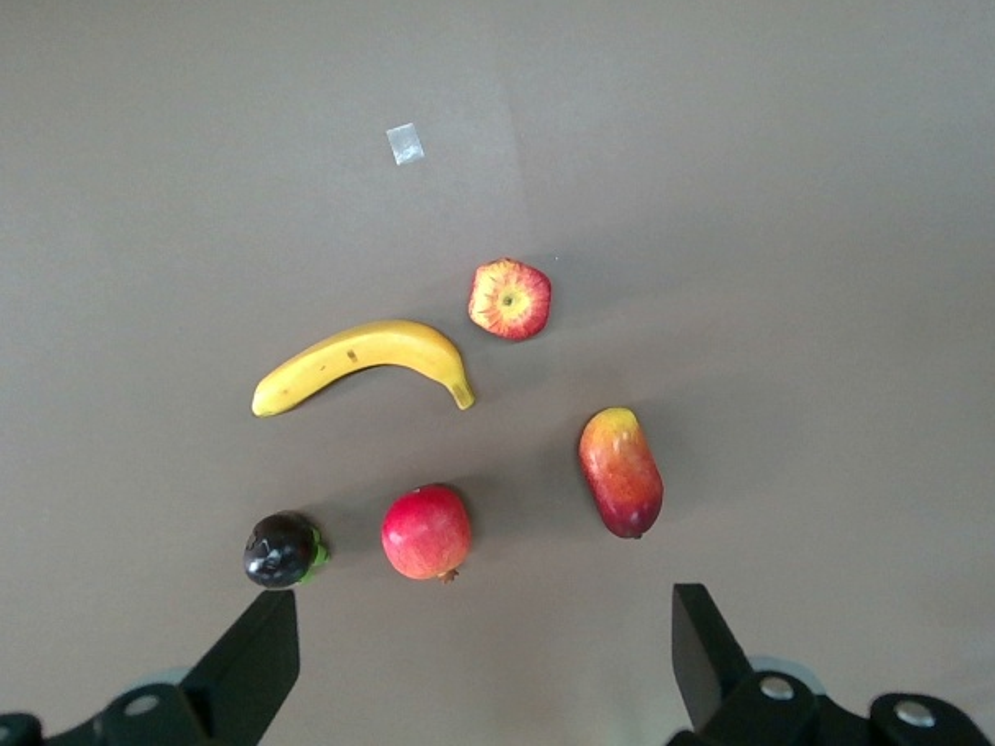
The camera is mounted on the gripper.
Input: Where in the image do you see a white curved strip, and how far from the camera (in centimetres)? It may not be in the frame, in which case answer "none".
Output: none
Input: Locate the banana with one point. It may not be in the frame, in which case answer "none".
Output: x=364, y=364
Input: Any fruits in view?
Output: Yes
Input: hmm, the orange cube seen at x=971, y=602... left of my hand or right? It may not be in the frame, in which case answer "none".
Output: none
Input: Find an apple. Give the pixel, then the depth in centimetres. It may not be in the frame, in which case answer "none".
Output: x=510, y=299, 50.3 cm
